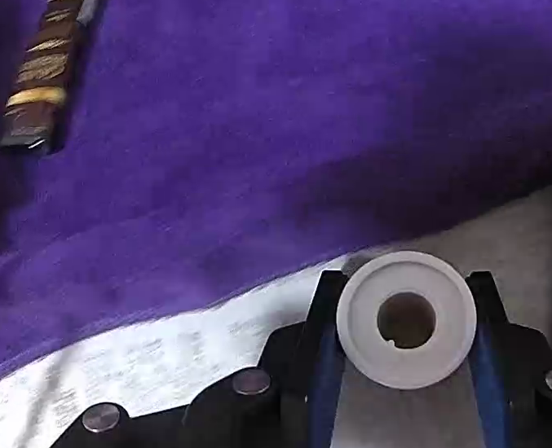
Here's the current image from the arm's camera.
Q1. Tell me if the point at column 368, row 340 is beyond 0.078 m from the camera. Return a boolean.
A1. True

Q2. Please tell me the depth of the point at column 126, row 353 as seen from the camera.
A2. The point at column 126, row 353 sits about 13.6 cm away.

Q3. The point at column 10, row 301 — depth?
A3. That's 11.3 cm.

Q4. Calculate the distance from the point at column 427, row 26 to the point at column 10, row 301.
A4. It comes to 15.0 cm.

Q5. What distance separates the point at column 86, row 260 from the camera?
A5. Depth: 10.8 cm.

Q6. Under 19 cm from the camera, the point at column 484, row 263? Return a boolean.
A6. True

